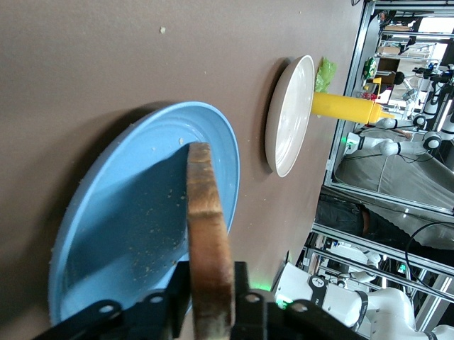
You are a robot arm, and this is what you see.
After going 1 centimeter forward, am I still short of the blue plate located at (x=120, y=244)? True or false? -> True.
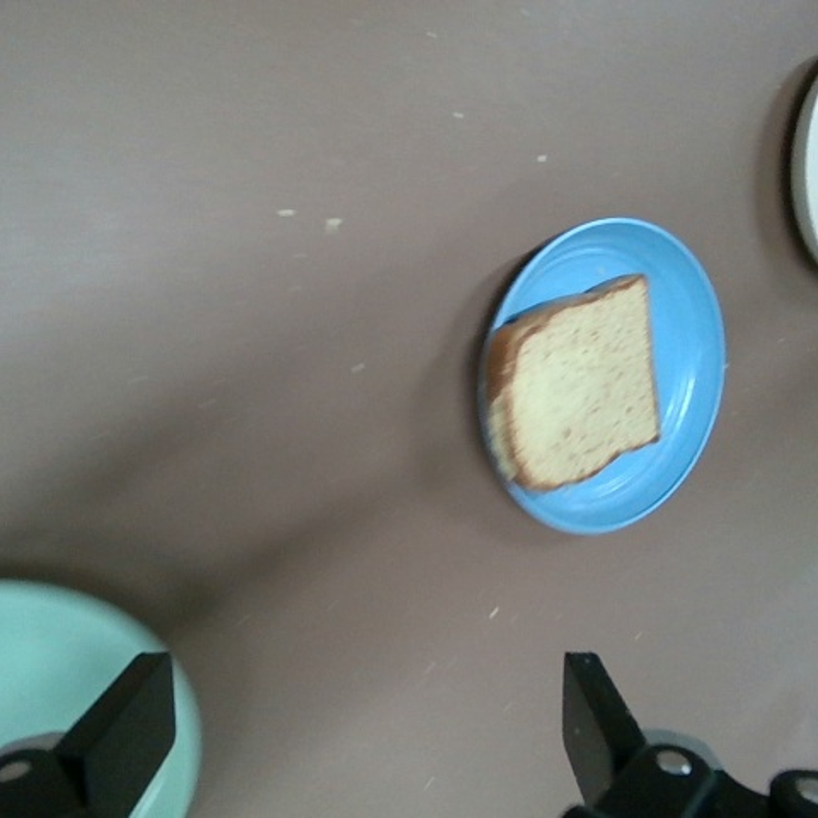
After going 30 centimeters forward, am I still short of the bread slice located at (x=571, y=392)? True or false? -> False.
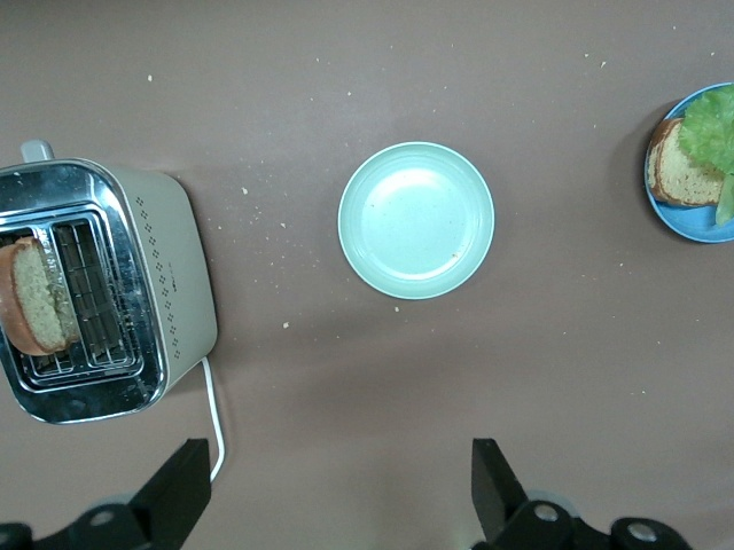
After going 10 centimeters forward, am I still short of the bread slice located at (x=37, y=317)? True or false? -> True.
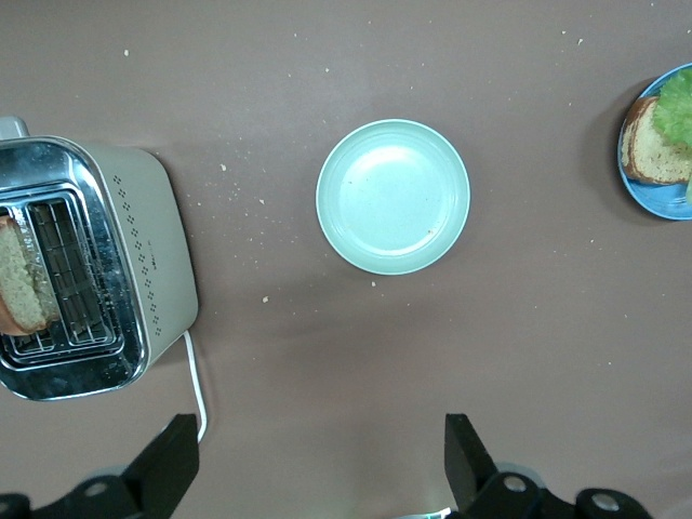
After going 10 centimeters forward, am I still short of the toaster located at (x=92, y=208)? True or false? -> True.
